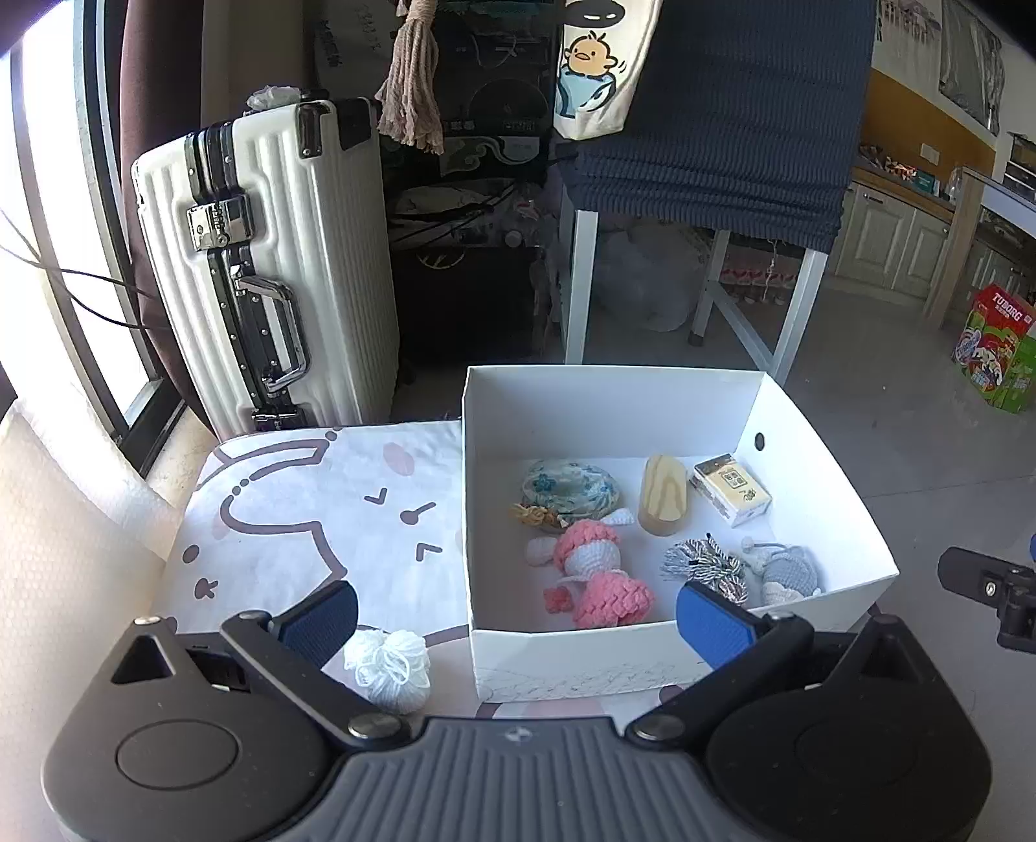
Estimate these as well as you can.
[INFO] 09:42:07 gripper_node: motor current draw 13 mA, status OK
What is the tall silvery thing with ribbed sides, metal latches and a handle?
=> It's a hard-shell suitcase.
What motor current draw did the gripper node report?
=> 13 mA
what depth is the white suitcase at x=272, y=273 at
=> 382 mm.
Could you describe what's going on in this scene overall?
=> A gripper with two blue-padded fingers is facing an open white box holding several small items, mostly soft or yarn-like ones, on a white cloth with a cartoon print. Behind it are a ribbed suitcase by a bright window, a table draped in dark blue cloth, and cluttered shelves. A kitchen area with pale cabinets is visible at the right.
Which lies at the greater depth: the white cardboard box at x=570, y=655 or the object at x=570, y=483?
=> The object at x=570, y=483.
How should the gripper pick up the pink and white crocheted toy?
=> Close gently around its soft body and lift slowly, so the yarn doesn't snag or stretch.
